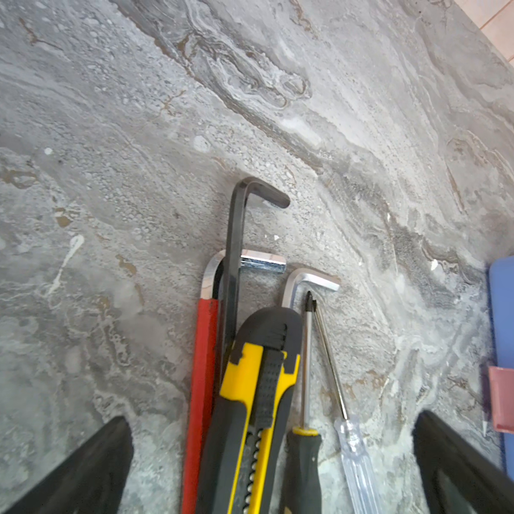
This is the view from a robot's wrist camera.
the black-handled screwdriver lateral side vs the fingertips = right
the black-handled screwdriver distance along gripper axis (centimeters) = 2.0
Wrist-cam up/down from the gripper's centerline toward the black-handled screwdriver = down
